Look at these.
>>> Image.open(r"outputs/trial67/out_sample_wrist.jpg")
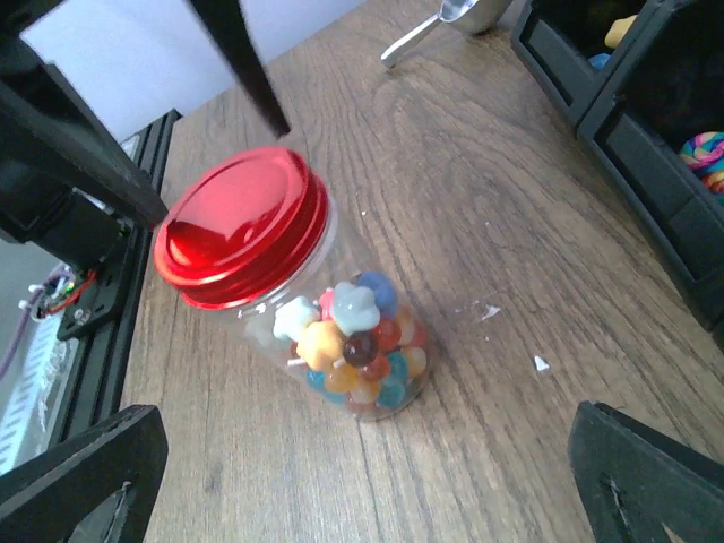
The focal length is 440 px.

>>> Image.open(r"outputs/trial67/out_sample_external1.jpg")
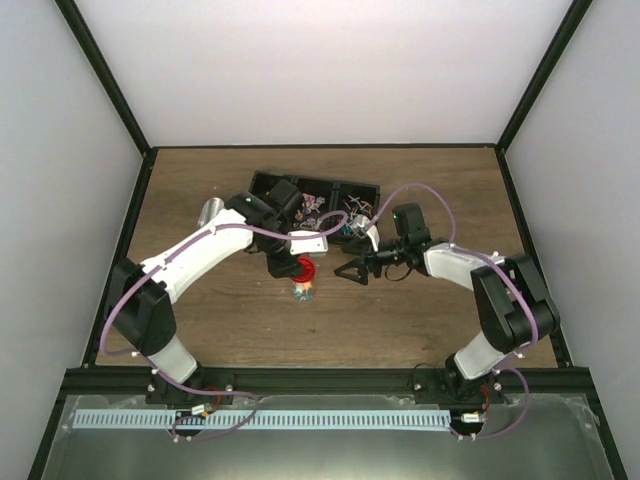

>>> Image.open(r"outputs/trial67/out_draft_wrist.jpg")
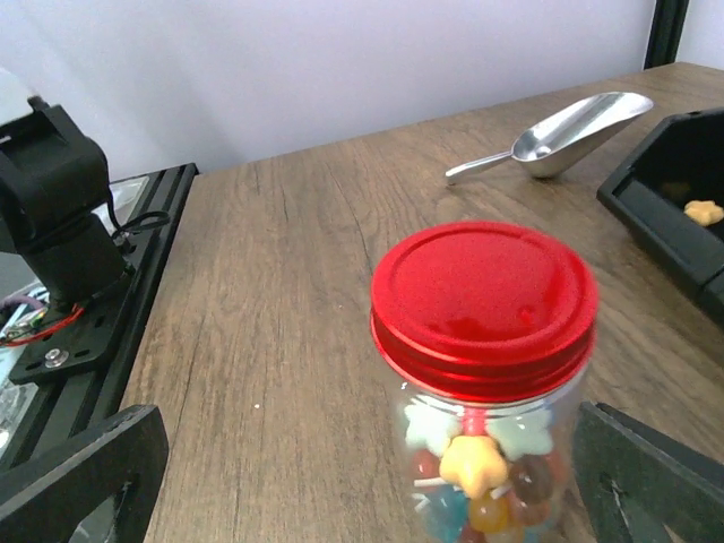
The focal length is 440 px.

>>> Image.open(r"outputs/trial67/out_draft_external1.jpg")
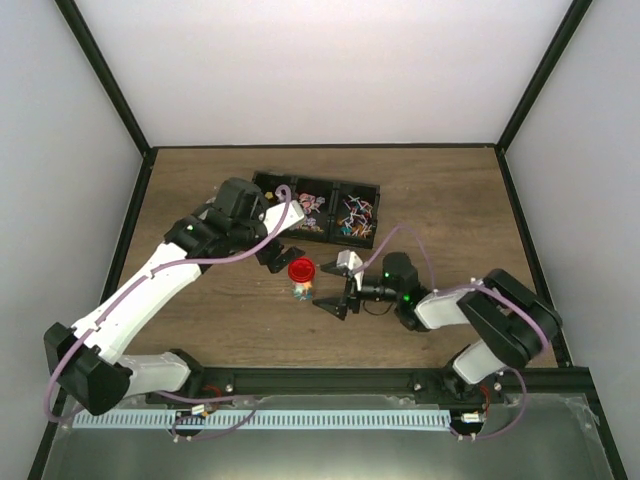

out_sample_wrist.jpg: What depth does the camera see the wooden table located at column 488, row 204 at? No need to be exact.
11 in.
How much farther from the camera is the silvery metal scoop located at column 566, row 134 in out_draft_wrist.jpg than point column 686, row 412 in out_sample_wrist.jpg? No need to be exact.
10 in.
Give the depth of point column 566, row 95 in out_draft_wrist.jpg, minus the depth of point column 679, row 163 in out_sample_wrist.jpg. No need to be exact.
17 in.
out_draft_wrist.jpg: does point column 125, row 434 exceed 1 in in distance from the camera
Yes.
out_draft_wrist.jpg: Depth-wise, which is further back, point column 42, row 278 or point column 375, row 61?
Point column 375, row 61.
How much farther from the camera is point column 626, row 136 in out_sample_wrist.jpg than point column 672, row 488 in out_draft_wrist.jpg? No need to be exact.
5 in.
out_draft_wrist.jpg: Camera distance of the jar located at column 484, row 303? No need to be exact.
5 in.
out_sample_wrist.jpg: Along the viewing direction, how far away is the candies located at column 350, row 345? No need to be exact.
7 in.
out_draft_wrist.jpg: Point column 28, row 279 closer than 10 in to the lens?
No.
